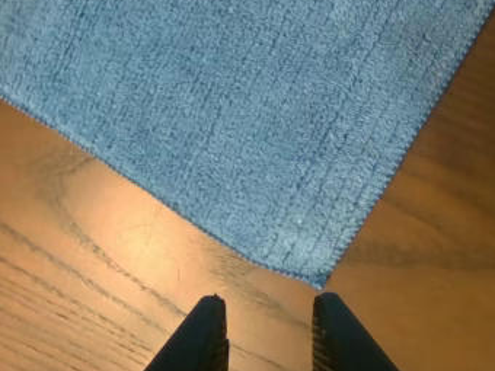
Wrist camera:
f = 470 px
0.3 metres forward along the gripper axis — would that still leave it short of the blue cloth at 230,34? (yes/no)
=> no
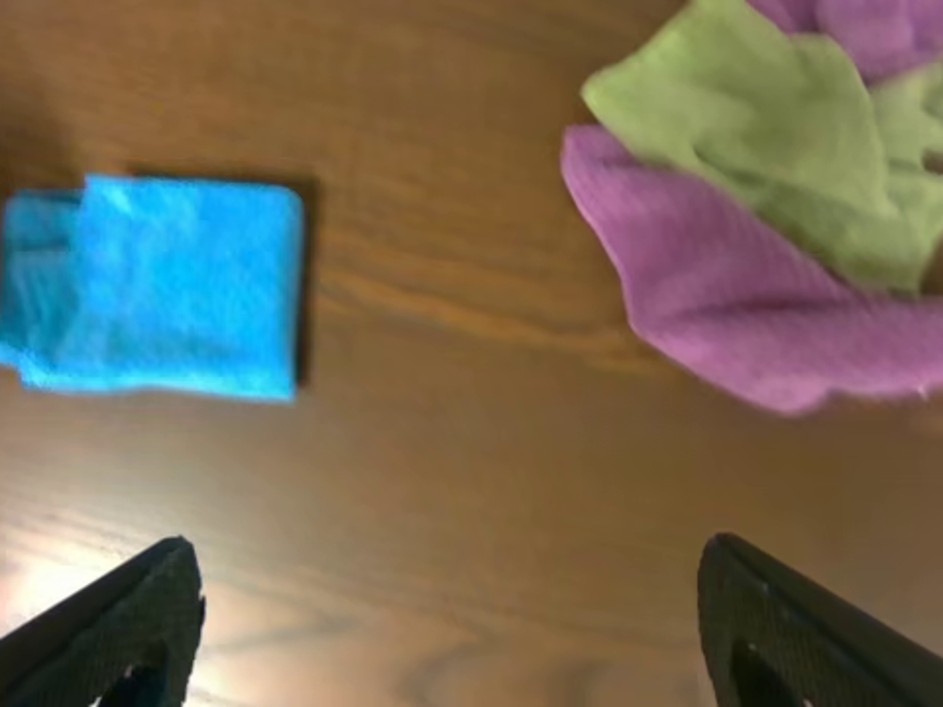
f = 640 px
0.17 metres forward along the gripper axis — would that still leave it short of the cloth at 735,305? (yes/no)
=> yes
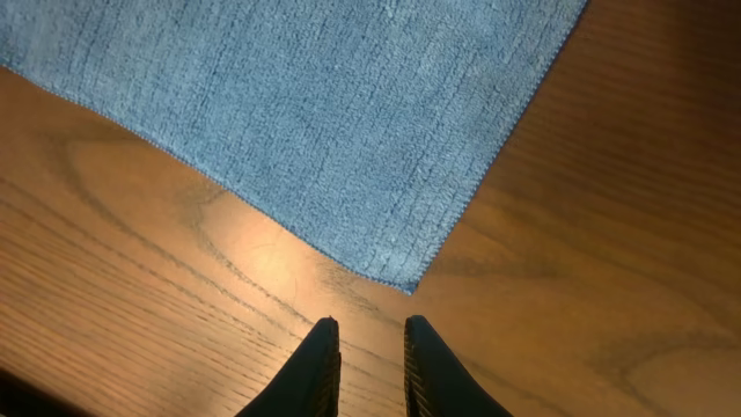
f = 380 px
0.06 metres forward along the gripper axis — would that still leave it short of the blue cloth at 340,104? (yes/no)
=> yes
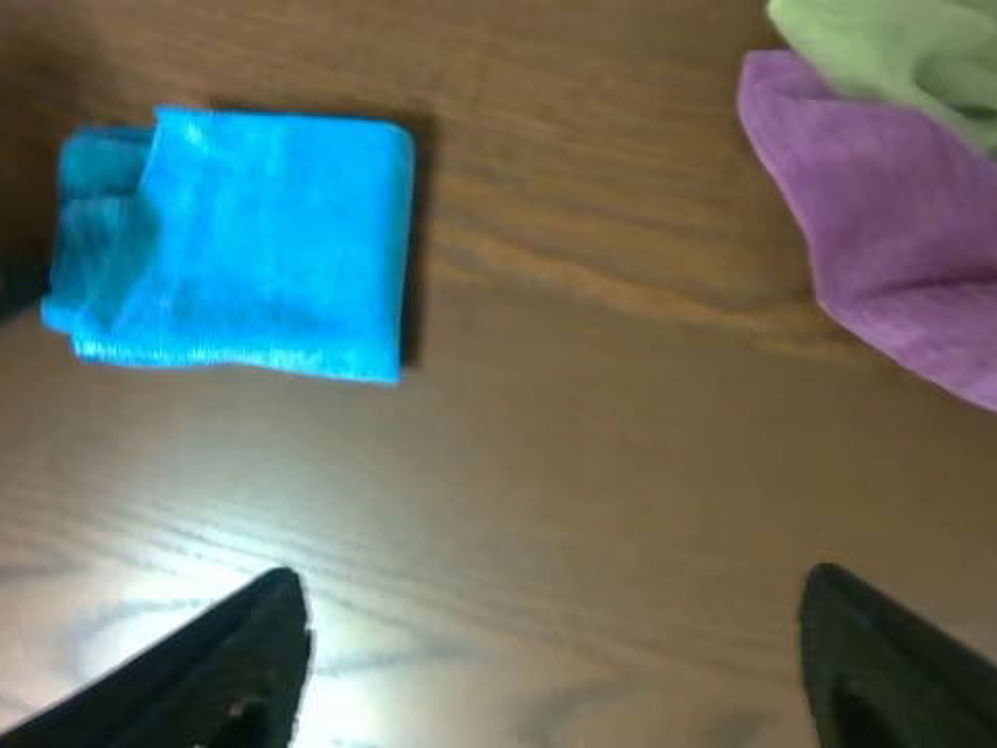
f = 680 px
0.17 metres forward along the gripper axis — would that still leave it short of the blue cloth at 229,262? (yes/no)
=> yes
